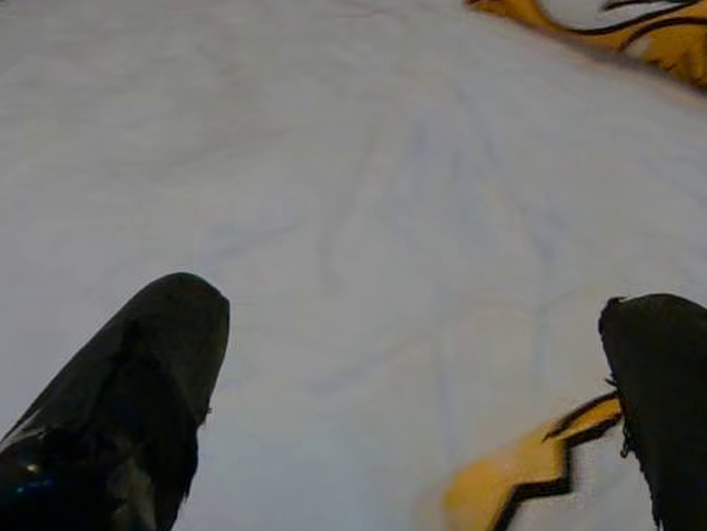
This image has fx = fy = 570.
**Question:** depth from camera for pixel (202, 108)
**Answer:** 50.8 cm

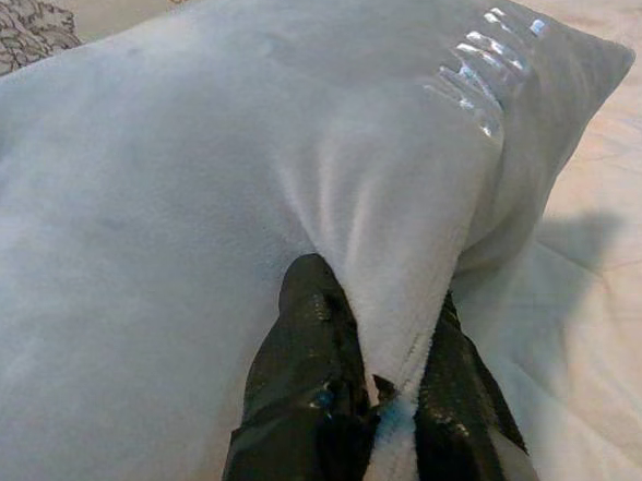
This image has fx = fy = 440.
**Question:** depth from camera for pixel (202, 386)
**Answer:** 8.7 cm

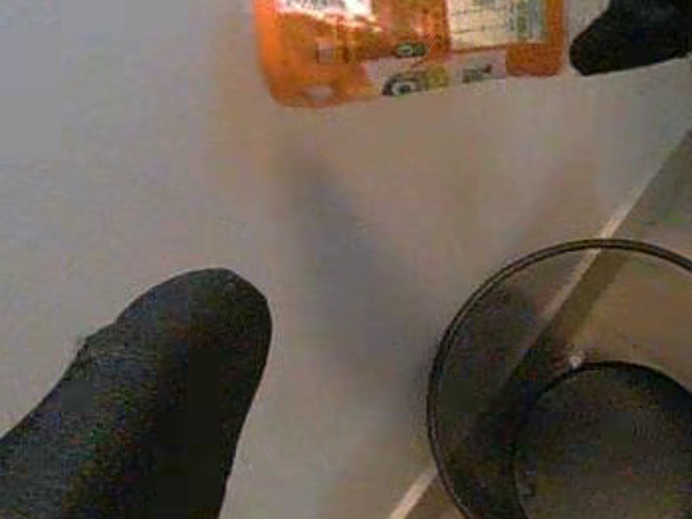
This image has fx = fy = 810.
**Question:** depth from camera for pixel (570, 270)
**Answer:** 71.9 cm

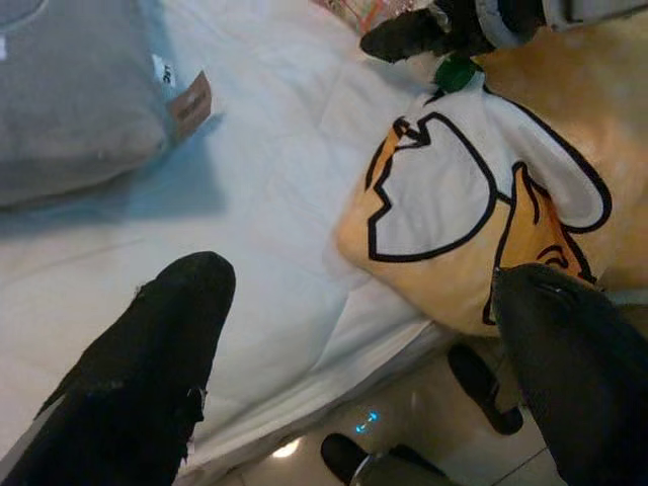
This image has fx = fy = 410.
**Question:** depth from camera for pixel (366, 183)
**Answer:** 31.5 cm

